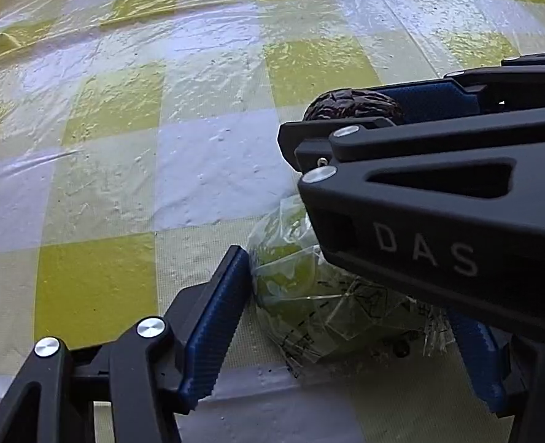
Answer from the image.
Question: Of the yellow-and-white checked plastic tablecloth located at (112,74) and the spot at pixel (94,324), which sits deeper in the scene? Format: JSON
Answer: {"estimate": "yellow-and-white checked plastic tablecloth located at (112,74)"}

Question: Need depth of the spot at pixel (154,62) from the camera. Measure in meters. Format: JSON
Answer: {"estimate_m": 0.198}

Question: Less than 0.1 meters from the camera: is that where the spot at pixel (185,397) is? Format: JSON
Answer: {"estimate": true}

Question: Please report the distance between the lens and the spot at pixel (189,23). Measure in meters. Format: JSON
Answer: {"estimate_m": 0.218}

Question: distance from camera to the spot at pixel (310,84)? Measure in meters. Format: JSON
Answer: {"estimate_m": 0.179}

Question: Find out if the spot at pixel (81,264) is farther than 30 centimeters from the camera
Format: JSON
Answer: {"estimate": false}

